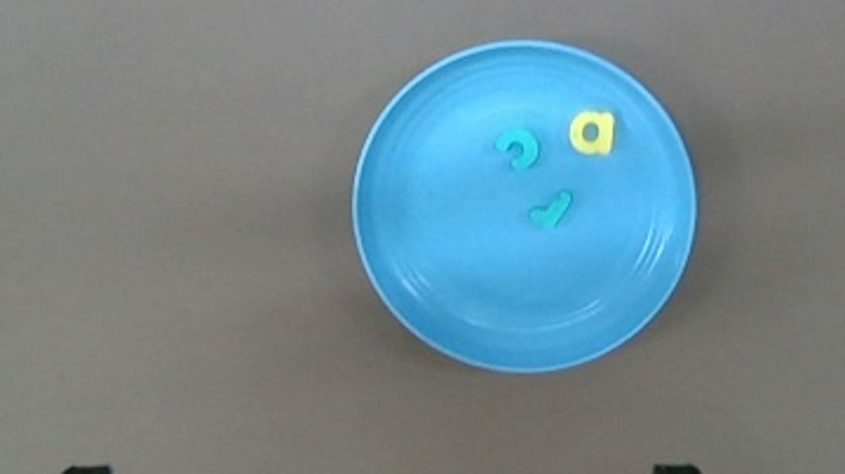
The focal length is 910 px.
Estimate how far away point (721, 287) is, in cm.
54.8
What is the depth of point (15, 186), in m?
0.572
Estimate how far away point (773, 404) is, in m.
0.558
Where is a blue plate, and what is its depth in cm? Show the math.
Location: (522, 184)
Edges: (353, 206), (695, 206)
Apparent span = 695 - 353 = 342 px
True span: about 19.7 cm
Distance from the camera = focal length * true span / apparent span = 910 * 19.7 / 342 = 52.4 cm
